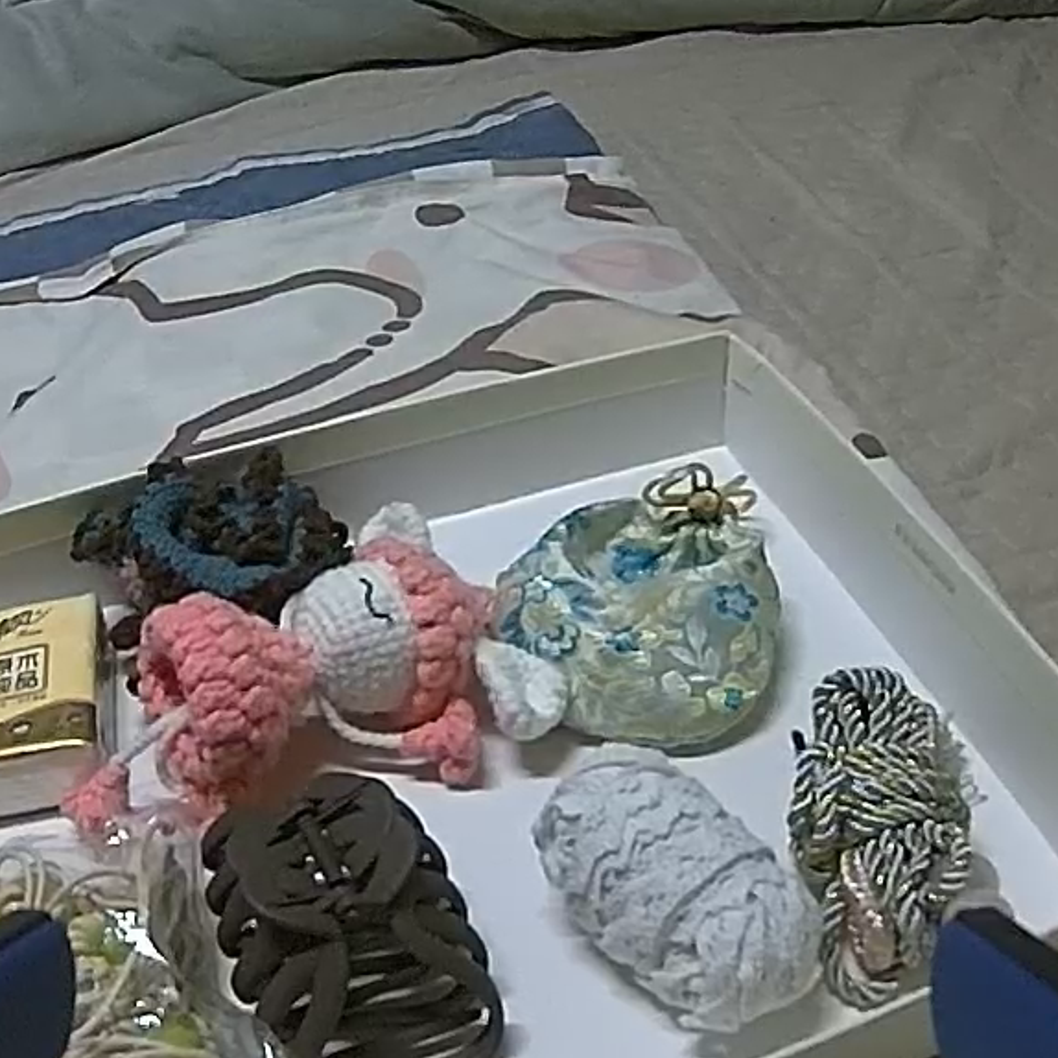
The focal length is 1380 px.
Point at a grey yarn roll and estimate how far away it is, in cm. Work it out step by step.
Location: (664, 880)
Edges: (559, 782), (794, 1000)
Size in the image = √((794 − 559)² + (1000 − 782)²) = 321 px
Physical size ≈ 8.1 cm
Depth = focal length × physical size / size in the image = 1380 × 8.1 / 321 = 34.8 cm
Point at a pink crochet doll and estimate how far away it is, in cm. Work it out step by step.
Location: (387, 638)
Edges: (69, 801), (485, 621)
Size in the image = √((485 − 69)² + (801 − 621)²) = 453 px
Physical size ≈ 13.4 cm
Depth = focal length × physical size / size in the image = 1380 × 13.4 / 453 = 40.8 cm
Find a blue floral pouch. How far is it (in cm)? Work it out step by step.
Location: (653, 596)
Edges: (558, 661), (772, 576)
Size in the image = √((772 − 558)² + (661 − 576)²) = 230 px
Physical size ≈ 7.2 cm
Depth = focal length × physical size / size in the image = 1380 × 7.2 / 230 = 43.2 cm
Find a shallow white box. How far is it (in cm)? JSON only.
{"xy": [459, 446], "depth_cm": 48.7}
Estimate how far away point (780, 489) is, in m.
0.491
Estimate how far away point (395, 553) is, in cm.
40.3
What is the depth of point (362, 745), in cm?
40.8
